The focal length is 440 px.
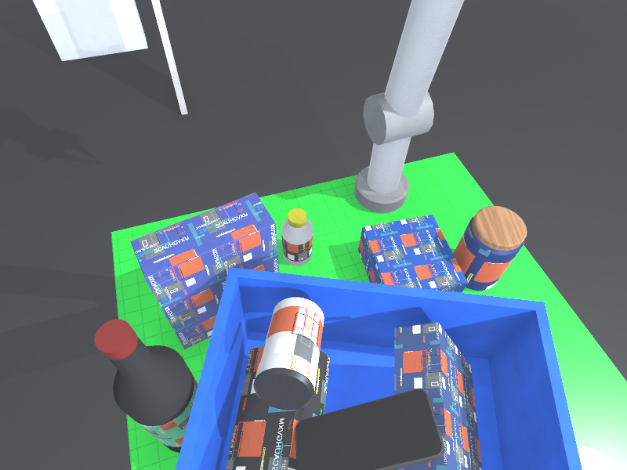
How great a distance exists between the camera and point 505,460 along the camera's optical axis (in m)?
0.577

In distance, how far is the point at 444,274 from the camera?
683 mm

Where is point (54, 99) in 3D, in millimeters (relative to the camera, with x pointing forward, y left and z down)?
(2249, 1335, -701)

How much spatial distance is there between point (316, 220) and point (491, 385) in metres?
0.404

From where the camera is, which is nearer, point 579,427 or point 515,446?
point 515,446

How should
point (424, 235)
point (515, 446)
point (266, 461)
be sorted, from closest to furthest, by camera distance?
1. point (266, 461)
2. point (515, 446)
3. point (424, 235)

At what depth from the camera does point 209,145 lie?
207.5 cm

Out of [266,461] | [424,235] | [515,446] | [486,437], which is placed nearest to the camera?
[266,461]

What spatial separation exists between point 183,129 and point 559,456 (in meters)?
2.045

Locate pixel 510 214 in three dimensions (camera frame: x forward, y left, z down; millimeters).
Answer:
(676, -306, -32)

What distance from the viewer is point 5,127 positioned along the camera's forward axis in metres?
2.112

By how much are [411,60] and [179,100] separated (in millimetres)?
1776

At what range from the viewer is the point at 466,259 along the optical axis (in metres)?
0.702

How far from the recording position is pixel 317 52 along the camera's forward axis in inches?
101.05

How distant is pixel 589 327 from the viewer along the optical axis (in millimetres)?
1567

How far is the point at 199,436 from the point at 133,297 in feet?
1.122

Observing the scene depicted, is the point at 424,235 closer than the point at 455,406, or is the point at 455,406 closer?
the point at 455,406

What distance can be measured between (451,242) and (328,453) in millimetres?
469

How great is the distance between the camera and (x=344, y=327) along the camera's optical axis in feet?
2.096

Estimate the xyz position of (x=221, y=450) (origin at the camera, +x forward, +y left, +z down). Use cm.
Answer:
(57.1, 12.1, 28.2)

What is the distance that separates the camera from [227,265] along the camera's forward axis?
1.856ft

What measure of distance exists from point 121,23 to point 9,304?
5.368ft
